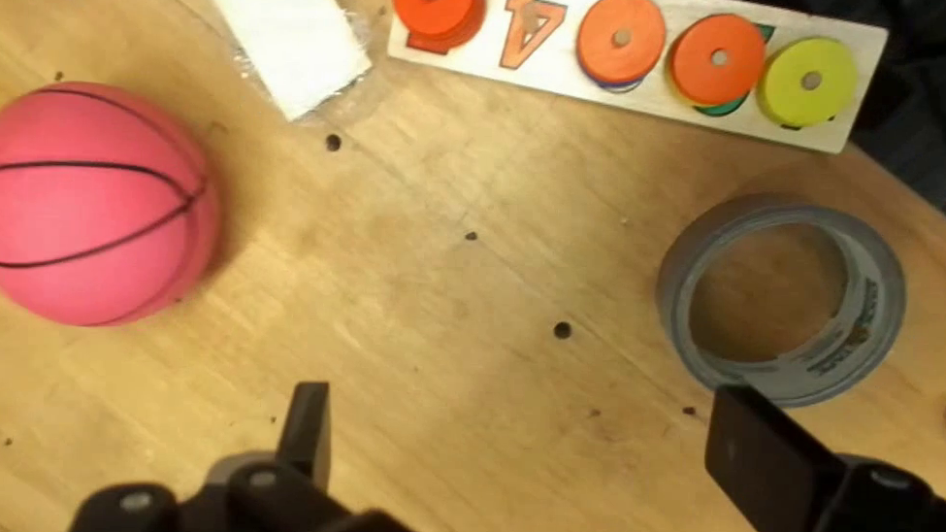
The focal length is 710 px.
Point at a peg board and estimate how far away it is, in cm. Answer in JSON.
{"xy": [651, 95], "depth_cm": 33.0}
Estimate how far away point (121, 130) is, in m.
0.317
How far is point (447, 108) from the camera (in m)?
0.365
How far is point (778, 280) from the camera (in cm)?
34.9
